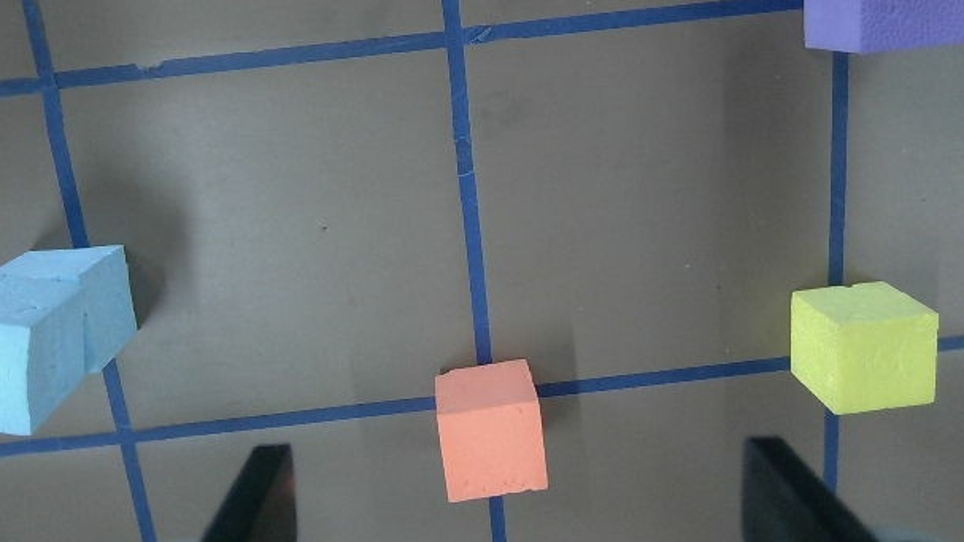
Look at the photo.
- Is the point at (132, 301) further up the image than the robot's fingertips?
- yep
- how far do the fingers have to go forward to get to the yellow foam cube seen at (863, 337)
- 11in
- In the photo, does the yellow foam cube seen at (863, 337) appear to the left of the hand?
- nope
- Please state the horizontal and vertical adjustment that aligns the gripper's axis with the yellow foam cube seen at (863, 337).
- right: 9in / down: 2in
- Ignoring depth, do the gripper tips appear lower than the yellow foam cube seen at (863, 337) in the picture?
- yep
